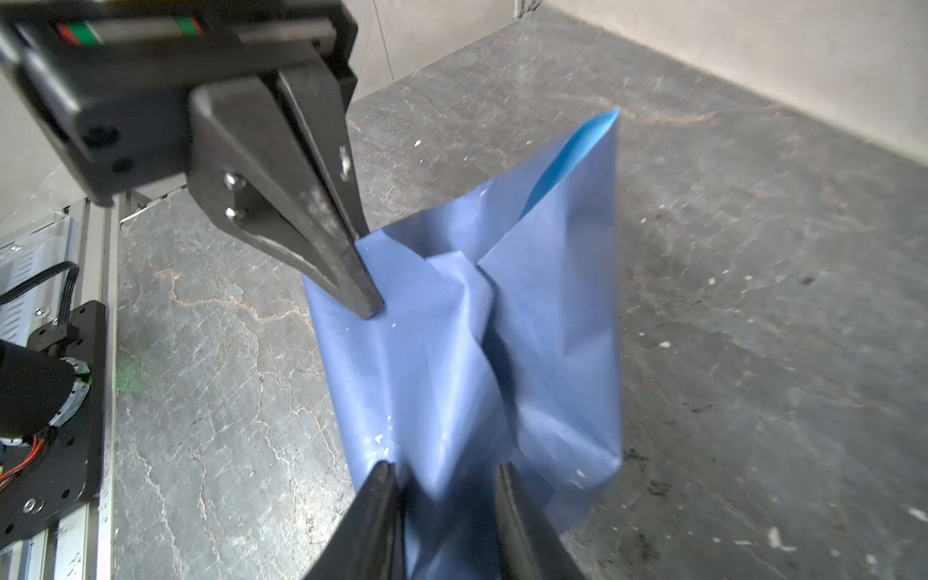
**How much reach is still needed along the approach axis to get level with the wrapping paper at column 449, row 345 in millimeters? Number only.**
17

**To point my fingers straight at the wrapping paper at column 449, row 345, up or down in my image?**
up

